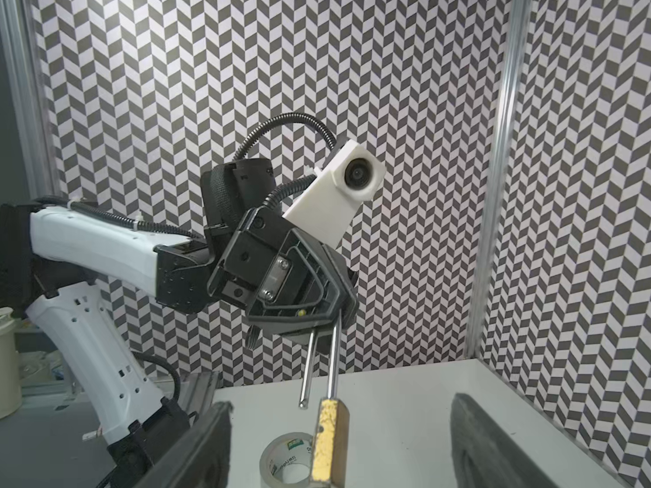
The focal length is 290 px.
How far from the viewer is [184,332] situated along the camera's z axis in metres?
0.69

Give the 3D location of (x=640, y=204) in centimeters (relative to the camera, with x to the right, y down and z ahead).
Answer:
(51.5, -6.3, 46.8)

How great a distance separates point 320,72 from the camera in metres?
0.65

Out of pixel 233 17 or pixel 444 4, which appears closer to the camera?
pixel 233 17

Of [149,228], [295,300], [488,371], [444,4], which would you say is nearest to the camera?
[295,300]

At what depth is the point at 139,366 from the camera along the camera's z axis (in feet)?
1.30

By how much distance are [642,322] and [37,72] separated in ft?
3.68

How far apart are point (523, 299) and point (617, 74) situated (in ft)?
1.45

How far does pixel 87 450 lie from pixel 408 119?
2.969 ft

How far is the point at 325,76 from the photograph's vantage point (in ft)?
2.14

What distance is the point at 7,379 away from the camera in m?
0.56

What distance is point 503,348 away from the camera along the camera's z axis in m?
0.74

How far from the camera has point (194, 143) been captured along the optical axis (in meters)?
0.62

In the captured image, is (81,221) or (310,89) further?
(310,89)

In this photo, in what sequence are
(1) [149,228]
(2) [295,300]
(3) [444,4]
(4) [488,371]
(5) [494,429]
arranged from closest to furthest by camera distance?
(5) [494,429], (2) [295,300], (1) [149,228], (3) [444,4], (4) [488,371]

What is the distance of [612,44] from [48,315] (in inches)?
37.12

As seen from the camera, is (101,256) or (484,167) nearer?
(101,256)

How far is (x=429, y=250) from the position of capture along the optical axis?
2.602 feet

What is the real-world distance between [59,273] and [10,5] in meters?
0.48

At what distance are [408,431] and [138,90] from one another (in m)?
0.83

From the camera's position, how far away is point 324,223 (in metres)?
0.22

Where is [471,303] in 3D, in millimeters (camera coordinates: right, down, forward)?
(429, 164, 847)

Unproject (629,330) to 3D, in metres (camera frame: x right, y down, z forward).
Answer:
(0.514, 0.136, 0.476)
